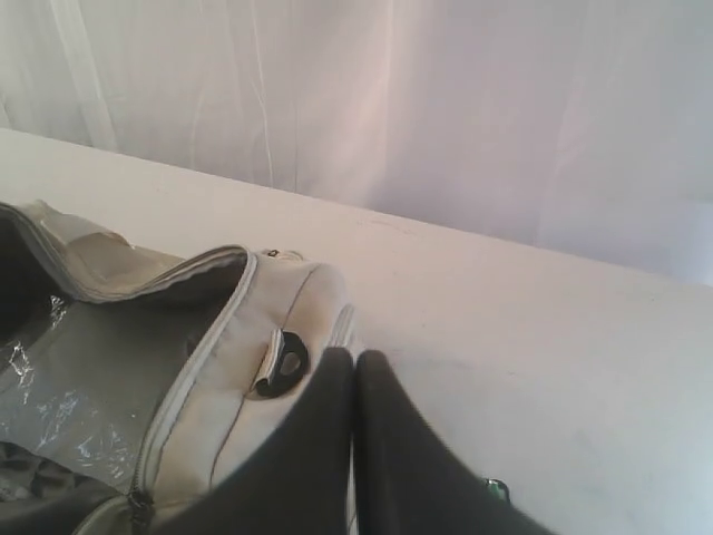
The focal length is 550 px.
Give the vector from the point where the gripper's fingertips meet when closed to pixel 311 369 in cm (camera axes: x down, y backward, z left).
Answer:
(4.9, -23.7, 2.8)

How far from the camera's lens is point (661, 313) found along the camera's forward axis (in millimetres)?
672

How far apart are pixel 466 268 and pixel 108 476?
18.96 inches

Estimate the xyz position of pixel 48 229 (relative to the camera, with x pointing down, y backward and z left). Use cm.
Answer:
(-1.6, -56.8, 31.4)

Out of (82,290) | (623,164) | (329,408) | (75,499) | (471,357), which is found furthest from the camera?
(623,164)

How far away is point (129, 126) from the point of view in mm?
1045

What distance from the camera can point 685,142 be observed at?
0.69m

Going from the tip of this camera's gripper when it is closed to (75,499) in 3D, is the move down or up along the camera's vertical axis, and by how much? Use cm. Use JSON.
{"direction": "down", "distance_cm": 12.5}

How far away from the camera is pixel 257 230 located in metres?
0.79

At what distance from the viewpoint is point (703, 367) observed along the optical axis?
60.3 centimetres

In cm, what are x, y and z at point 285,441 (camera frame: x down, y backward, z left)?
(2.8, -8.0, 1.0)

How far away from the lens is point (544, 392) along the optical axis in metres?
0.57

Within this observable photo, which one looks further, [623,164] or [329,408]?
[623,164]

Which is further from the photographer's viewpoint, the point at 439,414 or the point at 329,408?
the point at 439,414

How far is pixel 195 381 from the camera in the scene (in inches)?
13.28

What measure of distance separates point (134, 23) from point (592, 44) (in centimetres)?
69.9

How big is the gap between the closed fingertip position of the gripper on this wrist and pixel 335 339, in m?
0.27

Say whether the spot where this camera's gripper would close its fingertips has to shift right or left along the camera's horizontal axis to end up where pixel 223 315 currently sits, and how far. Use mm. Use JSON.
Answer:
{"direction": "left", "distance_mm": 89}

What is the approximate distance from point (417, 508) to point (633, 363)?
2.050 feet

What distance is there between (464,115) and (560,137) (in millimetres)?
131

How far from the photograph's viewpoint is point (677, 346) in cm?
62.9

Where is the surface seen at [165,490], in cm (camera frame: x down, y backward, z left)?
(12.9, -29.1, 9.9)

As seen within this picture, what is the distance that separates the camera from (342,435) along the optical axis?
8.4 centimetres

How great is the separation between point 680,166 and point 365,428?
760 mm

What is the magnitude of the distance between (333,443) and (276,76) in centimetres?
82.6

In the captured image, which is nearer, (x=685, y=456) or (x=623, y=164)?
(x=685, y=456)

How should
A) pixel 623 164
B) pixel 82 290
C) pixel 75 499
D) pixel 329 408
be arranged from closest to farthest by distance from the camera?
pixel 329 408 → pixel 75 499 → pixel 82 290 → pixel 623 164
